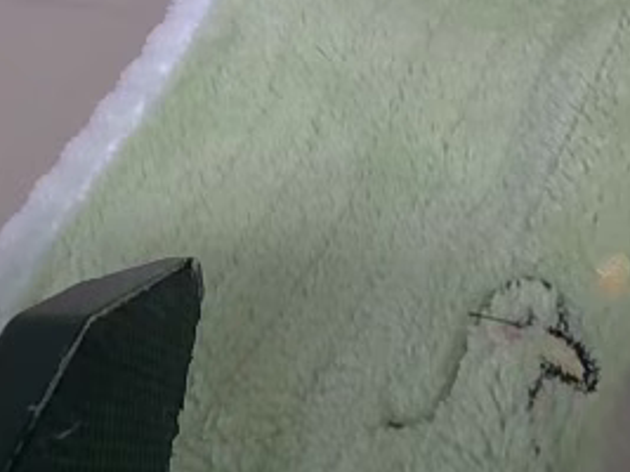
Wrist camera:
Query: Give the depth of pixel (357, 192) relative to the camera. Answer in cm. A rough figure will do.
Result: 15cm
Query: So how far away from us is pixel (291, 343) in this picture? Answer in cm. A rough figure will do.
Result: 14cm
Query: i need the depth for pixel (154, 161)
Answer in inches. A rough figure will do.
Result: 6in
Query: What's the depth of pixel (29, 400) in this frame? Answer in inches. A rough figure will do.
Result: 3in
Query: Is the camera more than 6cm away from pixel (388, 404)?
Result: Yes
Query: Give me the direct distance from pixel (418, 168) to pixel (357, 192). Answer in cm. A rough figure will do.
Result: 1cm
